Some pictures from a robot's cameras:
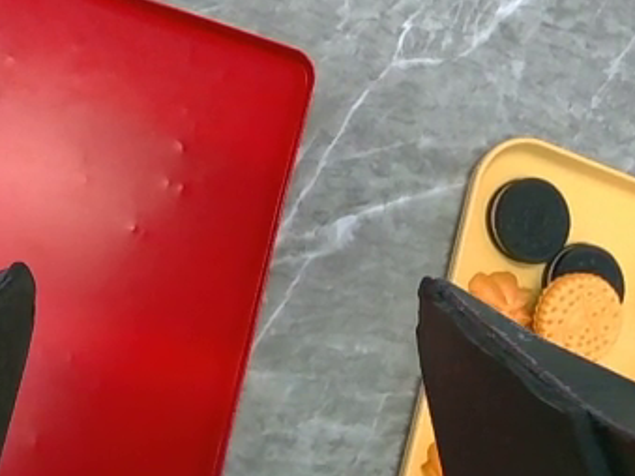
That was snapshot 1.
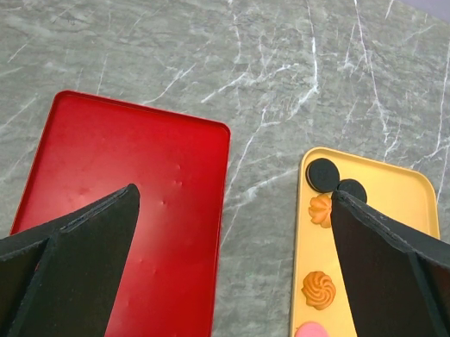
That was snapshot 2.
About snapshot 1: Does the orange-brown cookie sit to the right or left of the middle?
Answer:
right
